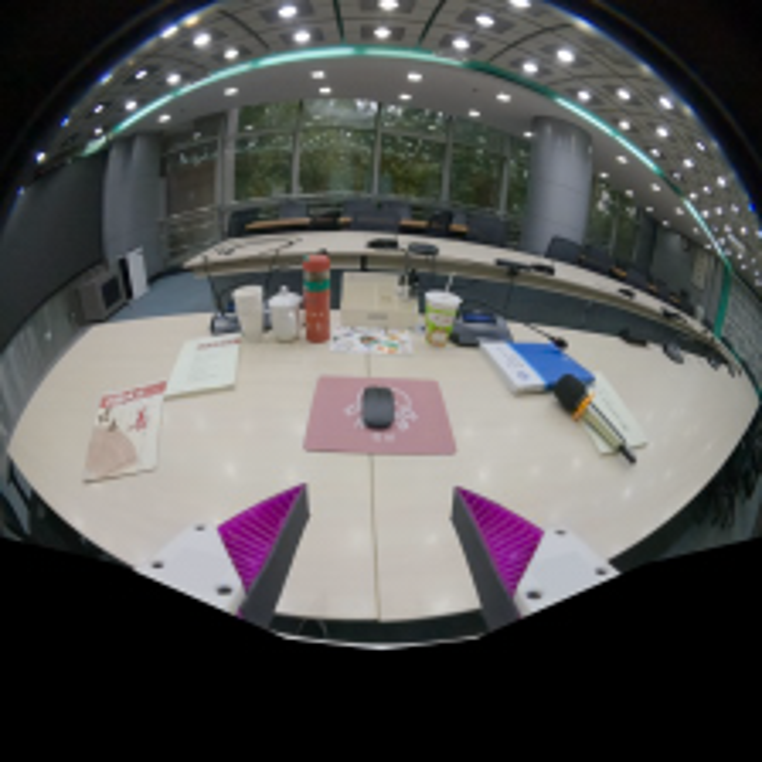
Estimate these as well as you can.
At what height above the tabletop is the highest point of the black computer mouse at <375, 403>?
1.7 cm

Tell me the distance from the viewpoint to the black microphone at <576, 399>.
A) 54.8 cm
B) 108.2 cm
A

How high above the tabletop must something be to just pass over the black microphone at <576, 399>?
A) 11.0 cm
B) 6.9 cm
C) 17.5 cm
B

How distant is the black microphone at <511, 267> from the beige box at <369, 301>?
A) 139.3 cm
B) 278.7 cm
A

